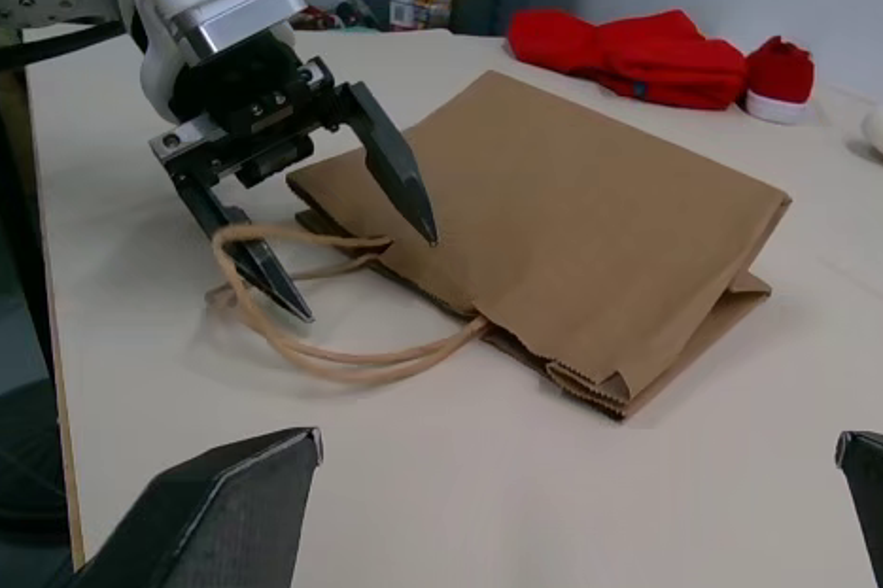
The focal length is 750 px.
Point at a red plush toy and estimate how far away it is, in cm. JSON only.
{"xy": [658, 59], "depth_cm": 70.7}
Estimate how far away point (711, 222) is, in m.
0.323
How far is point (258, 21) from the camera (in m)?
0.240
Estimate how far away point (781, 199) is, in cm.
32.5
